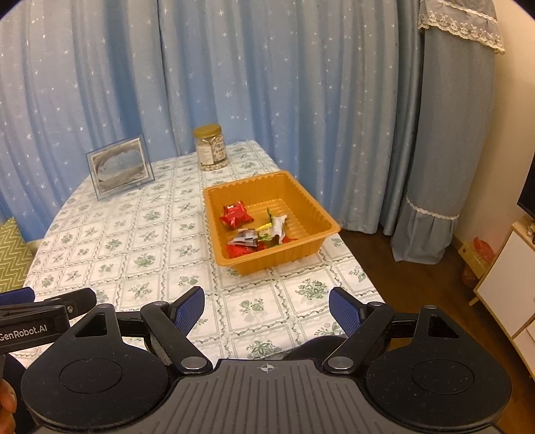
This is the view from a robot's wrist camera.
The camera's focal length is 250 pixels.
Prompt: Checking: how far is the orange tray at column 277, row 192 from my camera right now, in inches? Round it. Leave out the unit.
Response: 25

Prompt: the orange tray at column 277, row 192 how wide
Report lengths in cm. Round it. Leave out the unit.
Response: 22

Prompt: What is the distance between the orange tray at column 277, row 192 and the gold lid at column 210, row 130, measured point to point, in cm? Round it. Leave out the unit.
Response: 34

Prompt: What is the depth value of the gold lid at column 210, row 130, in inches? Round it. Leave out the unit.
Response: 30

